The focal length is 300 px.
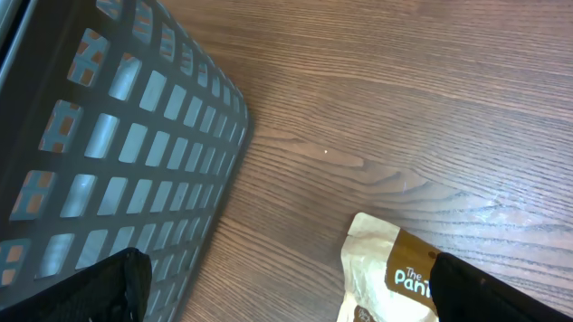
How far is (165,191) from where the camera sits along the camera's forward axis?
0.772ft

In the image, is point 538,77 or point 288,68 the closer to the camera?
point 538,77

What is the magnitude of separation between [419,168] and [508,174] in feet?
0.26

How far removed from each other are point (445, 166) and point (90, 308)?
307mm

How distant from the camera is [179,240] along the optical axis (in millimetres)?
284

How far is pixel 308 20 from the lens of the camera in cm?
37.4

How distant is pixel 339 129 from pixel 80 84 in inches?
9.96

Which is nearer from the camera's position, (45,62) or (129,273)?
(129,273)

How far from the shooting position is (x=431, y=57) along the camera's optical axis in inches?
12.41

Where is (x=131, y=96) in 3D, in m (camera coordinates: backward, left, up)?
(-0.174, 0.092, 0.038)

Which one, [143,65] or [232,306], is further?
[232,306]

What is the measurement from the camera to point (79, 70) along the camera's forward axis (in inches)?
5.52

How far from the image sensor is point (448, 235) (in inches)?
11.18

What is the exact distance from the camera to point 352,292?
288 mm

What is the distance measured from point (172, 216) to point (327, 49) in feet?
0.85

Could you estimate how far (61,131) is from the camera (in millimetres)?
142

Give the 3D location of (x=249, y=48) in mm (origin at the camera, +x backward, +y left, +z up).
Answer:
(-397, 50, 152)
